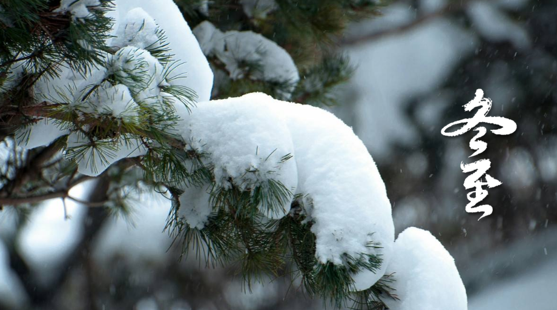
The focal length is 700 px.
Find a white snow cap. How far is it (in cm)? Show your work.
Location: (306, 173)
Edge pixels: (206, 102), (393, 238)
Span in pixels = √((393 - 206)² + (238 - 102)²) = 231 px
Real span ≈ 34.0 cm
Depth = focal length × real span / span in pixels = 700 × 34.0 / 231 = 103.0 cm
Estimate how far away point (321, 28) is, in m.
1.52
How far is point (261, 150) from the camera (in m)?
1.02
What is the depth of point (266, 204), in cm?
101.4
